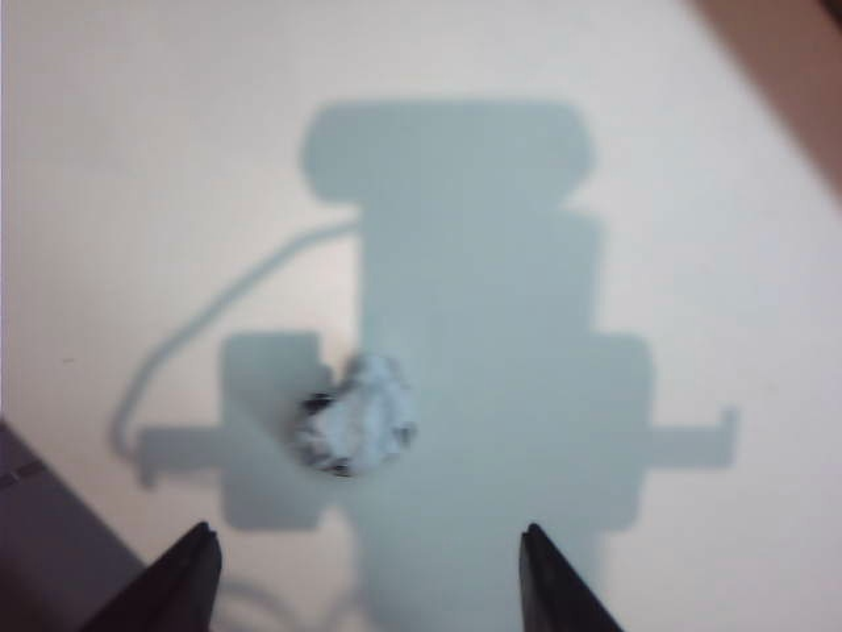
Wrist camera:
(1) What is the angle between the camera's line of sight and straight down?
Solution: 8°
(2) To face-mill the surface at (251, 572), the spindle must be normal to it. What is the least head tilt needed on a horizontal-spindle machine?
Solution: 90°
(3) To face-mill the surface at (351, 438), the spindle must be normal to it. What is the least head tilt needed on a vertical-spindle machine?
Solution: 32°
